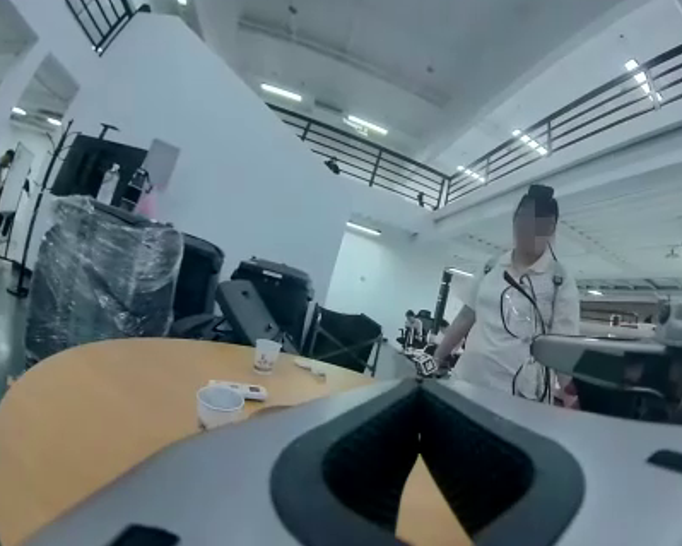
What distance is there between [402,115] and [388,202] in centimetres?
350.0

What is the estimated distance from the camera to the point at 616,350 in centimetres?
10.8

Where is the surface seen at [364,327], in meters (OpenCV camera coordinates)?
(0.182, 0.443, 2.081)

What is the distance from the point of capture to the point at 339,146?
4.53m

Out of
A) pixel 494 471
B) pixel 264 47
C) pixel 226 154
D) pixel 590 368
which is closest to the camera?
pixel 494 471

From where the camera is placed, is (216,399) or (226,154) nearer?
(216,399)

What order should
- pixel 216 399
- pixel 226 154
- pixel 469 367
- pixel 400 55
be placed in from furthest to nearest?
pixel 400 55 → pixel 226 154 → pixel 469 367 → pixel 216 399

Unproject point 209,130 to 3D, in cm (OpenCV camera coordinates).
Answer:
(-142.9, -140.6, 244.8)

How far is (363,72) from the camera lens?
5159 mm

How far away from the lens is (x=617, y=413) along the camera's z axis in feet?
0.36

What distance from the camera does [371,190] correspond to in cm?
425.2

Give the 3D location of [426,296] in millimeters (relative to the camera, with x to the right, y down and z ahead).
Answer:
(1818, 543, 5366)

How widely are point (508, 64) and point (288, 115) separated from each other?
421.9cm

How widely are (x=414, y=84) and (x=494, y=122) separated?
82.72 inches

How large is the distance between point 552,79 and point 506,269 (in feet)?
16.69

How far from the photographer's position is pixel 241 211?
2521mm

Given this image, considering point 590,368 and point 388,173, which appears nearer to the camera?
point 590,368

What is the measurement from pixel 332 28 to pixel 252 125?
13.457 ft

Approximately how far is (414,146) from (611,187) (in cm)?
586.8

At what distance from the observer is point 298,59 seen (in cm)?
537.8

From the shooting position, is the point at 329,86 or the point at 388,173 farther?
the point at 329,86

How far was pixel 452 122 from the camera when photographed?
4.89m

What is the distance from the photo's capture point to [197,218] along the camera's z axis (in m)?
2.40
